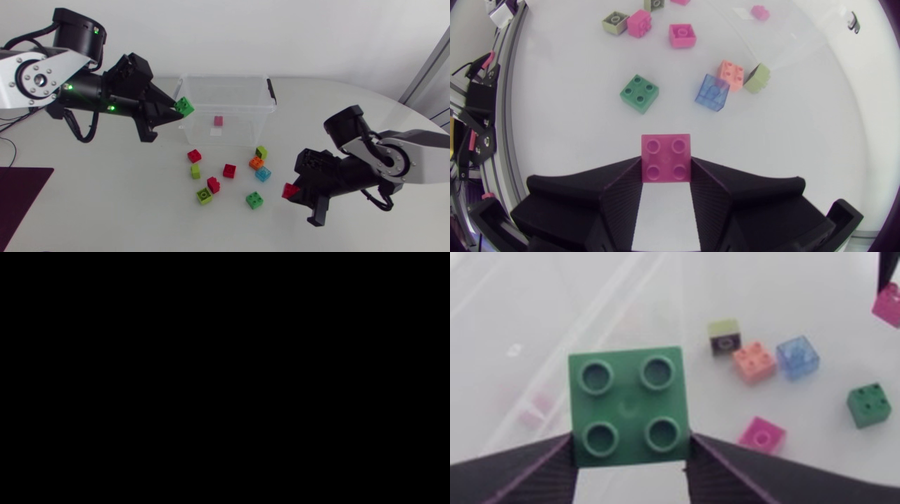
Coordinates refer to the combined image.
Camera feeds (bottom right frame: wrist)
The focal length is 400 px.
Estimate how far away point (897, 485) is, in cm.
26.1
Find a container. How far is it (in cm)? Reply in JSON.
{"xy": [465, 330], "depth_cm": 34.5}
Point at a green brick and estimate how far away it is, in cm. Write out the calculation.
Pixel: (625, 407)
Edges: (572, 411), (686, 402)
Size in the image = √((686 - 572)² + (411 - 402)²) = 114 px
Real size ≈ 3.1 cm
Depth = focal length · real size / size in the image = 400 · 3.1 / 114 = 10.9 cm
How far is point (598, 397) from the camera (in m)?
0.105
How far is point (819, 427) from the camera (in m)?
0.319
